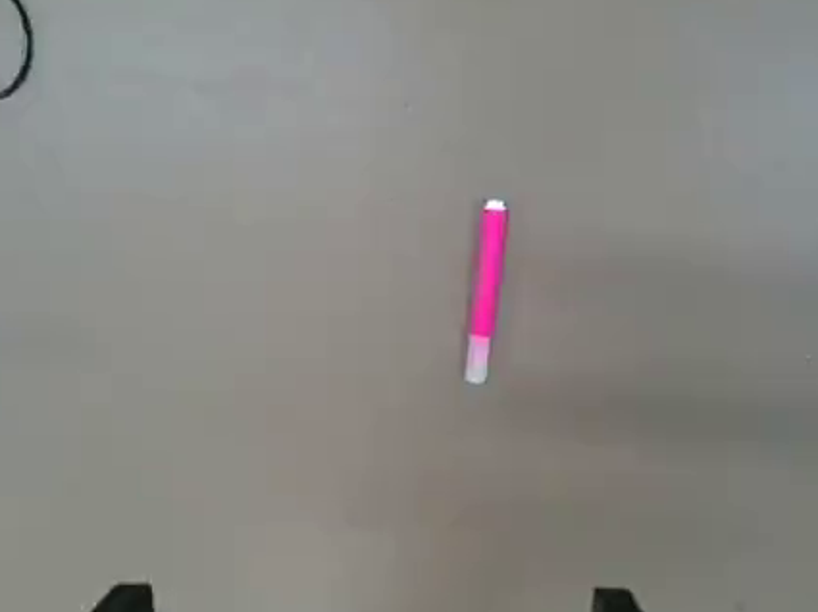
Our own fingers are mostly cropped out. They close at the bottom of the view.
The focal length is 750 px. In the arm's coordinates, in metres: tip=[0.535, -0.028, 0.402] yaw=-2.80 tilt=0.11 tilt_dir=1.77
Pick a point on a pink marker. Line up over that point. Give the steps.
Pink marker: pixel (489, 293)
Where the gripper would land: (423, 299)
Gap right in the image ≈ 0.048 m
Gap up in the image ≈ 0.006 m
Image right, in the arm's axes = (cos(yaw), sin(yaw)) = (cos(-2.80), sin(-2.80)) = (-0.942, -0.335)
Image up, in the arm's axes = (-sin(yaw), cos(yaw)) = (0.335, -0.942)
Move = gap right × image right + gap up × image up = 0.048 × (-0.942, -0.335) + 0.006 × (0.335, -0.942) = (-0.043, -0.022) m
Target = tip + move = (0.535, -0.028) + (-0.043, -0.022) = (0.492, -0.050) m
Distance to move = √((-0.043)² + (-0.022)²) = 0.048 m
Lined up already (within 0.02 m)? 0.048 ≥ 0.02, so no
